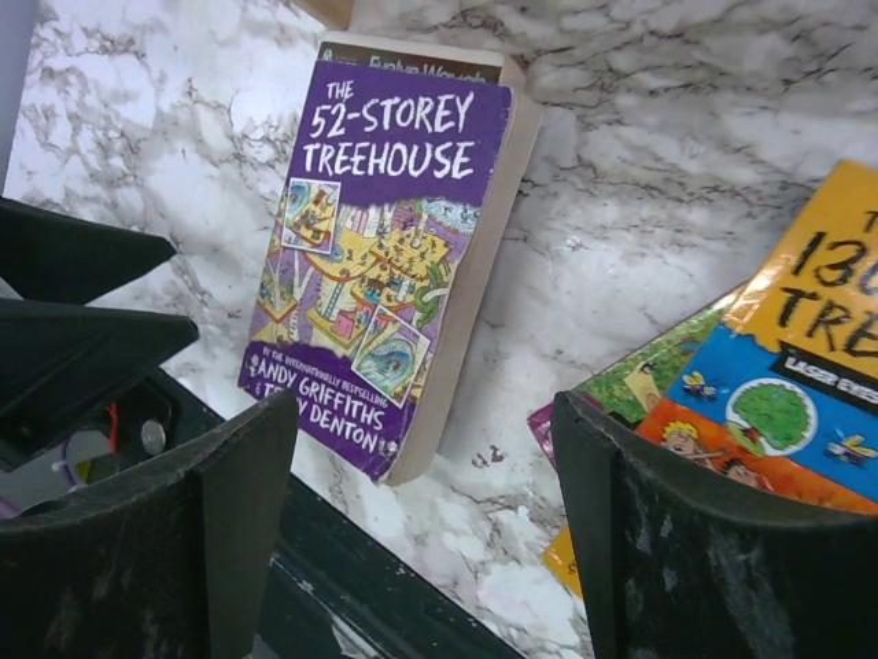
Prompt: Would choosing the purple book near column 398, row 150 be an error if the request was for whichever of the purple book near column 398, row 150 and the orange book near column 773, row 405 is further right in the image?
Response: yes

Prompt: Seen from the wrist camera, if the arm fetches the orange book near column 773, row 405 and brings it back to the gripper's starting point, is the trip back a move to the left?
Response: yes

